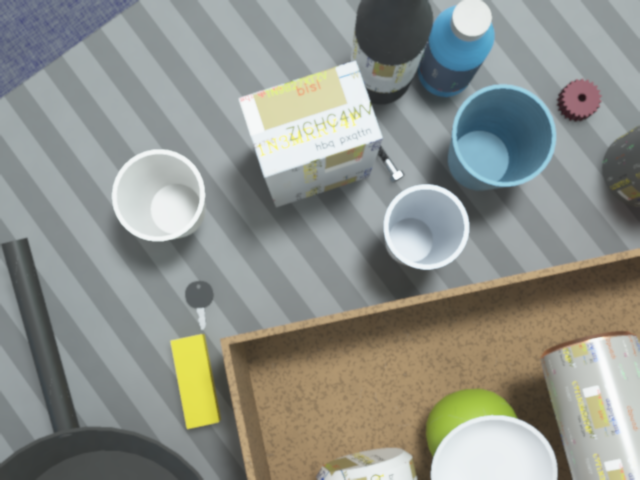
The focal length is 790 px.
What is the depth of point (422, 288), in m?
0.726
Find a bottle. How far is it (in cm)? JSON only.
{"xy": [456, 48], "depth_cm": 63.9}
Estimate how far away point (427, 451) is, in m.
0.709
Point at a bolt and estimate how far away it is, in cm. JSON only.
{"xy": [390, 165], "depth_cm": 72.7}
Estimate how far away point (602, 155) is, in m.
0.739
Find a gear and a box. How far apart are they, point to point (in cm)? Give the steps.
Gear: pixel (579, 100), depth ≈ 74.3 cm
Box: pixel (313, 133), depth ≈ 57.8 cm
Gap across the image ≈ 25.6 cm
Depth gap = 74.3 - 57.8 = 16.5 cm
Distance = sqrt(gap across the image^2 + depth gap^2) = sqrt(25.6^2 + 16.5^2) = 30.5 cm
